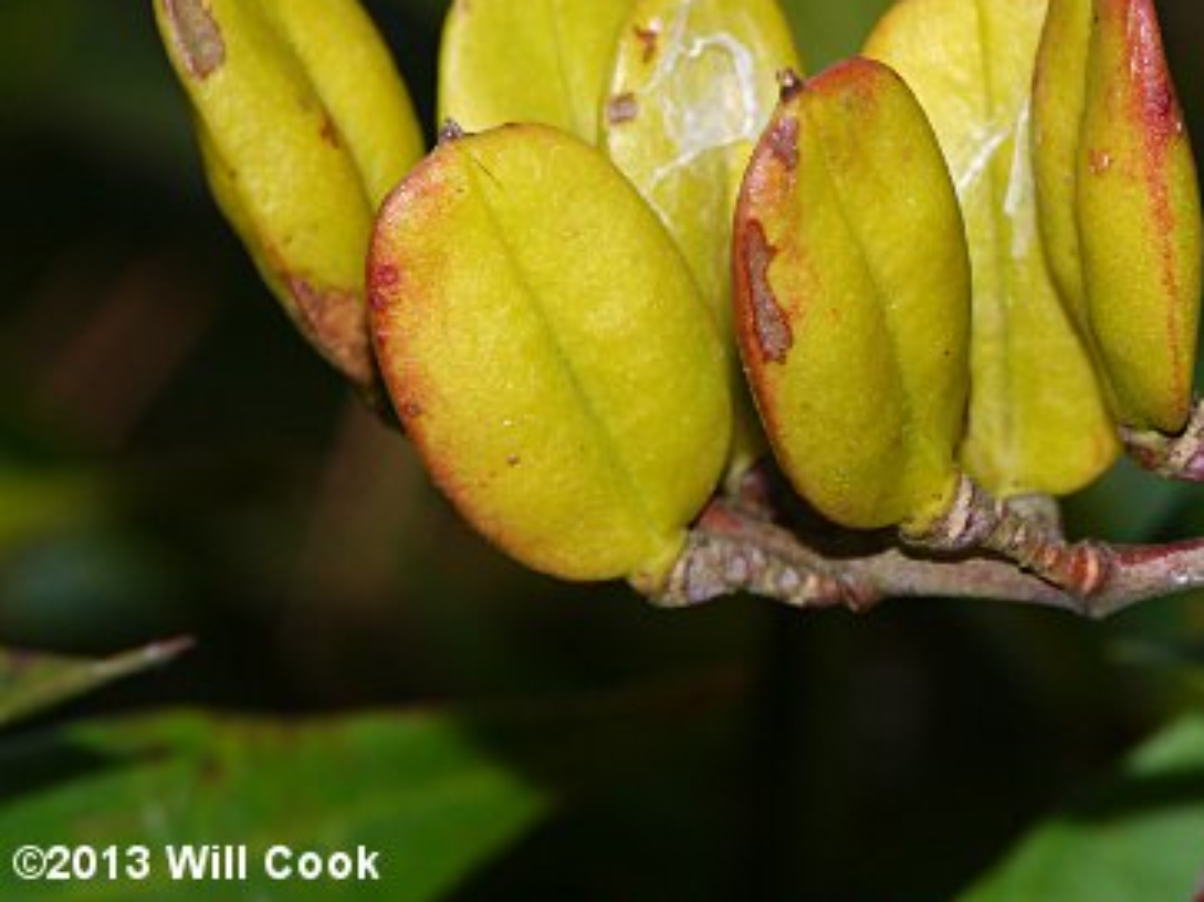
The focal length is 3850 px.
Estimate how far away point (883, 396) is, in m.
0.128
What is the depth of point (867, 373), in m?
0.127
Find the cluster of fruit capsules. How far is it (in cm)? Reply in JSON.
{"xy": [701, 227], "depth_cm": 13.4}
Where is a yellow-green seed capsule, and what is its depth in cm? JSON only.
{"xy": [1003, 230], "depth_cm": 13.6}
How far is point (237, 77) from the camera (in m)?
0.135
